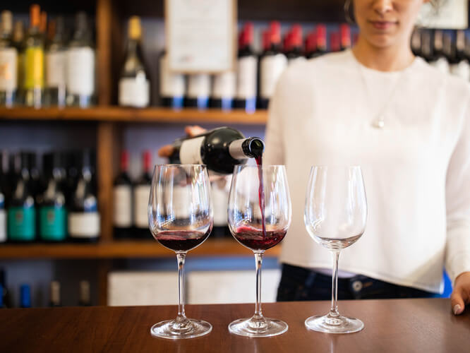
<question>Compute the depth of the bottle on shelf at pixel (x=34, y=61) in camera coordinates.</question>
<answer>Roughly 7.2 ft</answer>
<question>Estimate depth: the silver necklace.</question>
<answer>Roughly 5.4 ft</answer>
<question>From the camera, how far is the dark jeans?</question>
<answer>Roughly 5.1 ft</answer>
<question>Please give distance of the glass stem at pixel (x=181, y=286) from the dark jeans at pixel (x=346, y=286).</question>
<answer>Roughly 1.6 ft</answer>
